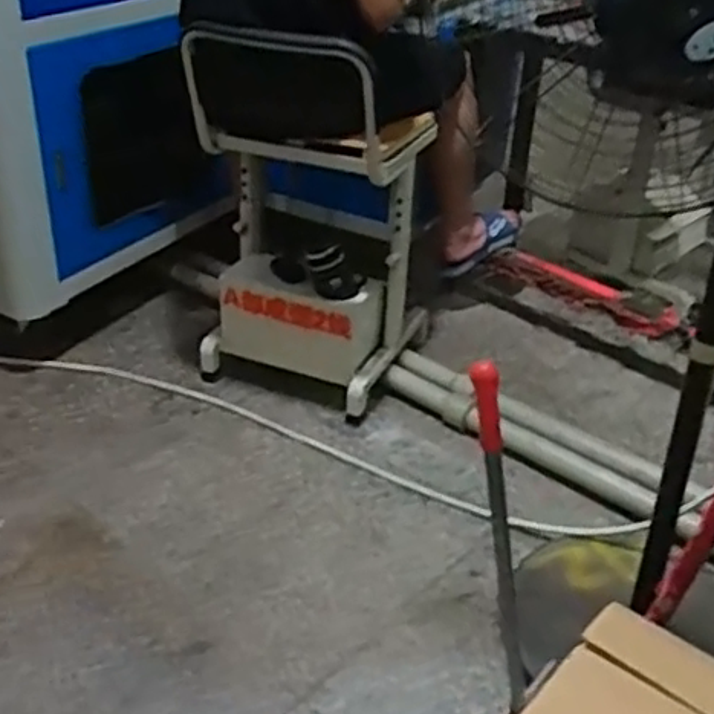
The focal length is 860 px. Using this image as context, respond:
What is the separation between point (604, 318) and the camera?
6.968 ft

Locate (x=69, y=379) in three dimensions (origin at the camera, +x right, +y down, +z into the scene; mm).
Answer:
(-644, 51, 1929)

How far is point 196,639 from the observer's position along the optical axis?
1.352 metres

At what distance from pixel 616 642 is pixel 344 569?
0.868 m

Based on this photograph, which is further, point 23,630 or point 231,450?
point 231,450

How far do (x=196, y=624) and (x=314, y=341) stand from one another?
2.089 ft

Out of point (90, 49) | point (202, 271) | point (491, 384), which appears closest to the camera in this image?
point (491, 384)

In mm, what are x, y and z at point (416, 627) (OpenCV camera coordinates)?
(95, 430, 1389)

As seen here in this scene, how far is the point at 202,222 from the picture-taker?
2.073m

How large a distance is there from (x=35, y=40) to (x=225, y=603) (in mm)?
1076

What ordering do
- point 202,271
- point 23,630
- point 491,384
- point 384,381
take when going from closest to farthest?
point 491,384
point 23,630
point 384,381
point 202,271

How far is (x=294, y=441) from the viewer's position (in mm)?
1772

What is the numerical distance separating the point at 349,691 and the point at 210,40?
105.2cm

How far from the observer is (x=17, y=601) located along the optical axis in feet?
4.649

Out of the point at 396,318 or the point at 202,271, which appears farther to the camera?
the point at 202,271

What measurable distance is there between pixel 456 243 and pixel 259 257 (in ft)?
1.703

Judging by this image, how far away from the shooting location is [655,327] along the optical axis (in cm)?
196.1

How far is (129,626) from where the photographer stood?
4.507ft

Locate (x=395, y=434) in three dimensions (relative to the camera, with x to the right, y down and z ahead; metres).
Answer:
(0.079, 0.162, 1.802)

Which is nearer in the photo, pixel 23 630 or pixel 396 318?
pixel 23 630

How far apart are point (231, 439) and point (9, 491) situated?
446mm

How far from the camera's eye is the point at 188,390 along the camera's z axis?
1919 mm

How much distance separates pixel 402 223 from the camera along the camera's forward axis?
170.7cm
